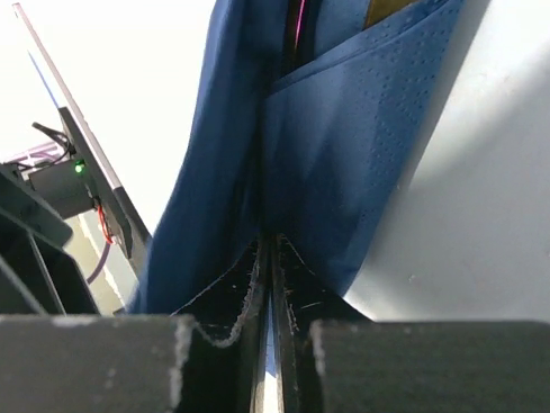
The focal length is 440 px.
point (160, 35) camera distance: 0.191 meters
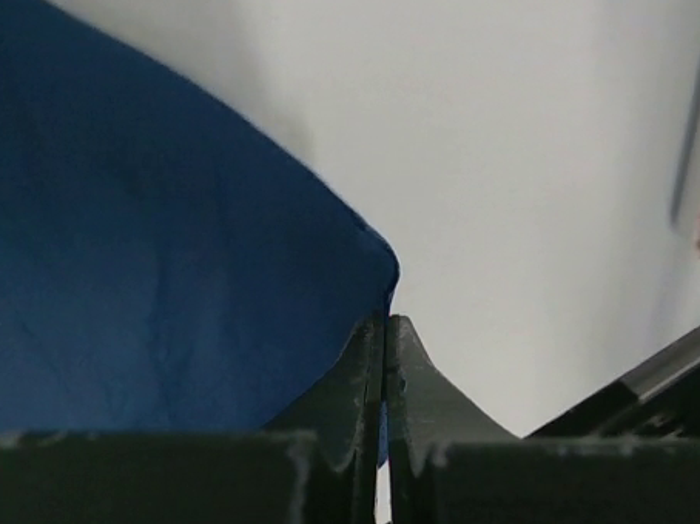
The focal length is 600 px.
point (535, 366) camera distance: 0.314 meters
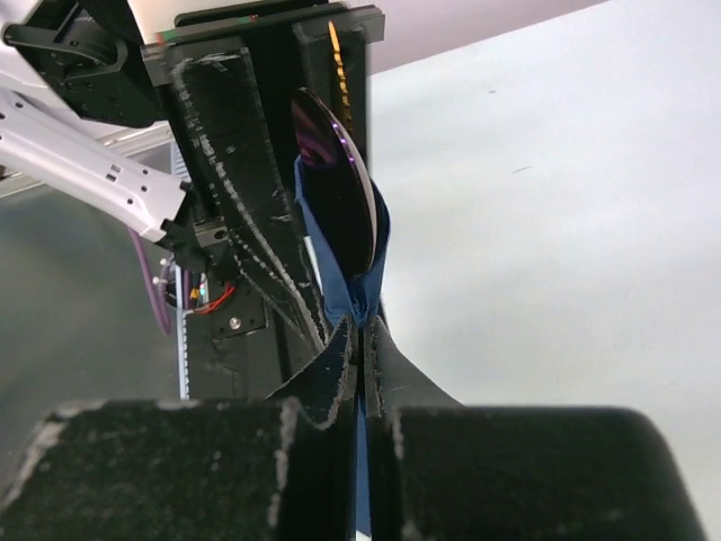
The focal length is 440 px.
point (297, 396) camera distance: 0.081 meters
